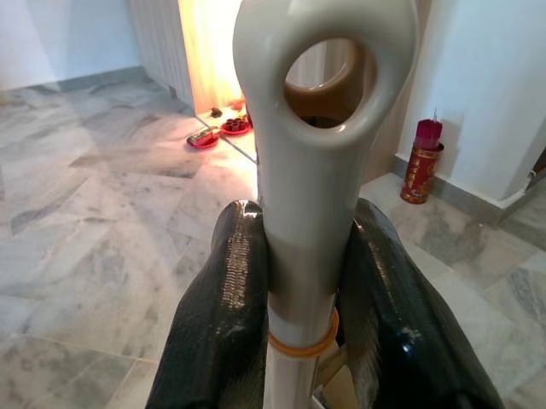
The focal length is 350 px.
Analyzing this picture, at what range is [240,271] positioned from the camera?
0.219ft

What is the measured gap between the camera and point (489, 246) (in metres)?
1.100

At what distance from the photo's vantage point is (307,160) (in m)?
0.061

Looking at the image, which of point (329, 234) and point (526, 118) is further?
point (526, 118)

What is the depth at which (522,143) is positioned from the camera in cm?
100.8

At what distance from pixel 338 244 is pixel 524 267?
1.216 metres

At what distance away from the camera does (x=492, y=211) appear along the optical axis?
1.154 metres

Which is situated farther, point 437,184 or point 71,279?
point 437,184

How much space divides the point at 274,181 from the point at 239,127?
1.677 m

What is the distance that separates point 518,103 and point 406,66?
1.155 m

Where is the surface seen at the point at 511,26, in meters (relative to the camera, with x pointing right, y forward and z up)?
(0.622, 0.919, 0.465)

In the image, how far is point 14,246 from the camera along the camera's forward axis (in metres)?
1.126

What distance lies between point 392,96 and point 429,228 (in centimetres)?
122.4

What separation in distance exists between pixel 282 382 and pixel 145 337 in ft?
2.849

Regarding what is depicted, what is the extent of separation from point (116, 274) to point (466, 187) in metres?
1.177

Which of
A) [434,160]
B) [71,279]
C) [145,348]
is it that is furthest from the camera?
[434,160]

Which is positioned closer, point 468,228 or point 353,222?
point 353,222

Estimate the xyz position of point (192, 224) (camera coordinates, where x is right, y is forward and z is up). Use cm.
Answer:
(-28.5, 120.1, -7.4)

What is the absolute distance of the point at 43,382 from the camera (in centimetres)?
81.2

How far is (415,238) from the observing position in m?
1.137

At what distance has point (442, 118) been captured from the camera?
1191mm

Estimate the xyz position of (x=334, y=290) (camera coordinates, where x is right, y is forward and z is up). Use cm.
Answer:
(1.5, 8.7, -2.2)

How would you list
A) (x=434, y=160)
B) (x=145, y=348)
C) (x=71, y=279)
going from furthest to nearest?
(x=434, y=160) > (x=71, y=279) > (x=145, y=348)
